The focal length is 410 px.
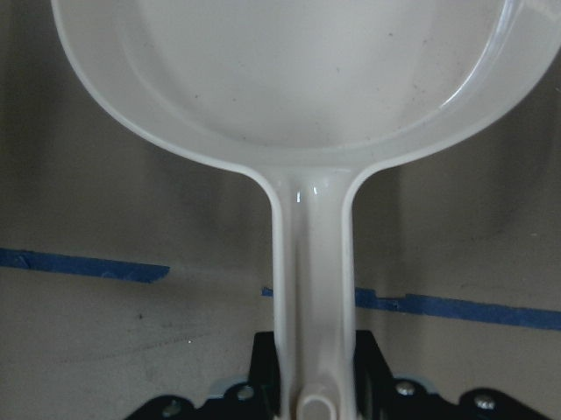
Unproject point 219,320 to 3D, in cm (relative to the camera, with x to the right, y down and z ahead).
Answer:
(-3.4, 6.0, 21.9)

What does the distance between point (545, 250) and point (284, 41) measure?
172 millimetres

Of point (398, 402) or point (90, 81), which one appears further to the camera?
point (90, 81)

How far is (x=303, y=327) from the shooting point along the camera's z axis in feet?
0.477

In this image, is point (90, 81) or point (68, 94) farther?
point (68, 94)

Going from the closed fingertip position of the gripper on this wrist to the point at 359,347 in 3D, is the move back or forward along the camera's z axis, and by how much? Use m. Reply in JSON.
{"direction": "back", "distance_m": 0.018}

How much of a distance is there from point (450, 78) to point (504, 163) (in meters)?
0.052

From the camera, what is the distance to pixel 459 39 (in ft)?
0.655

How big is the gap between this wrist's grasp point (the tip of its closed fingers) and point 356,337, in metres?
0.021

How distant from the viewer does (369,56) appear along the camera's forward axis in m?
0.209

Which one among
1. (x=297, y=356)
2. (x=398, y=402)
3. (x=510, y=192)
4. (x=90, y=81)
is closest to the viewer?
(x=398, y=402)

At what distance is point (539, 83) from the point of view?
0.676 ft

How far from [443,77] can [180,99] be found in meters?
0.132

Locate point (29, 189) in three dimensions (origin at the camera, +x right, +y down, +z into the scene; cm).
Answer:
(-13.9, -1.1, 22.4)

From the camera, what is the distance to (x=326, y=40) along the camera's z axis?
0.210m

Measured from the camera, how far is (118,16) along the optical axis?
0.653 feet

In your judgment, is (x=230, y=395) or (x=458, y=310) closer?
(x=230, y=395)

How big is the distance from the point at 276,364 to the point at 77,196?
0.497 feet

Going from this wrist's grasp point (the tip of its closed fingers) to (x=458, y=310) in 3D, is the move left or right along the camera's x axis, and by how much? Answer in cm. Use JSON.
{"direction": "right", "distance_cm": 8.0}

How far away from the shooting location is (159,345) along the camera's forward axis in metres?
0.222

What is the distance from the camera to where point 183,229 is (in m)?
0.219

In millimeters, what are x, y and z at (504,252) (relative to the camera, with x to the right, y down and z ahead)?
(114, 22, 209)

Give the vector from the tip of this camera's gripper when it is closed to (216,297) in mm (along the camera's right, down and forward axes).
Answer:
(-47, -11, 59)

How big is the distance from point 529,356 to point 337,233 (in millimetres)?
142

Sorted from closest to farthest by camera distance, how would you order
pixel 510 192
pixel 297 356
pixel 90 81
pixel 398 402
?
pixel 398 402 < pixel 297 356 < pixel 90 81 < pixel 510 192

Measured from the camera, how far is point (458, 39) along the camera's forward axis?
0.200 metres

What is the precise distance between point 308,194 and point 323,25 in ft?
0.348
